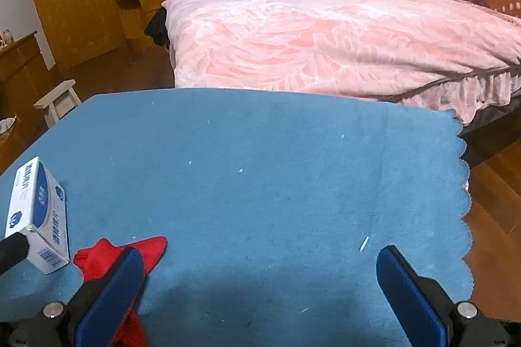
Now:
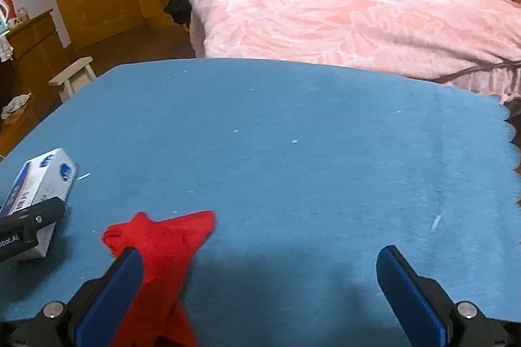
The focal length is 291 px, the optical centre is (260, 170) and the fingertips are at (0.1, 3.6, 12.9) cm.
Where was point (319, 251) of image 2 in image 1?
[253, 271]
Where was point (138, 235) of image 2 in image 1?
[101, 257]
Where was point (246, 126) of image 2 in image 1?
[201, 157]
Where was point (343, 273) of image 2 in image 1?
[273, 290]
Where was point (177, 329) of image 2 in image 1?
[133, 336]
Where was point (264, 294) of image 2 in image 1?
[205, 307]
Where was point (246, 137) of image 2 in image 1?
[201, 167]
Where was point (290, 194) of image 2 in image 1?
[233, 220]
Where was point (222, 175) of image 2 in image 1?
[176, 204]
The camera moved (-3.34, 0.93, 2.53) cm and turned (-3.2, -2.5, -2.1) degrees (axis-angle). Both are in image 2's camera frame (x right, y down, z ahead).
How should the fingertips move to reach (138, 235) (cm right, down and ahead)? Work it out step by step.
In image 1: (101, 257)
Lens distortion: too large to triangulate
Estimated depth ≈ 15.3 cm
Right of the camera ≈ -7.0 cm
Down from the camera ≈ 3.7 cm
Offset = (right, down, depth) - fingertips = (-7.0, 3.7, 15.3) - (0.1, 3.6, 12.9) = (-7.1, 0.1, 2.4) cm
Would closing now pinch that exact spot? no
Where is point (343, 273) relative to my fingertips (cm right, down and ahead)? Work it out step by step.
In image 1: (273, 290)
Lens distortion: too large to triangulate
Estimated depth ≈ 14.9 cm
Right of the camera ≈ 4.5 cm
Down from the camera ≈ 5.7 cm
Offset = (right, down, depth) - fingertips = (4.5, 5.7, 14.9) - (0.1, 3.6, 12.9) = (4.4, 2.1, 2.0) cm
Would closing now pinch that exact spot? no
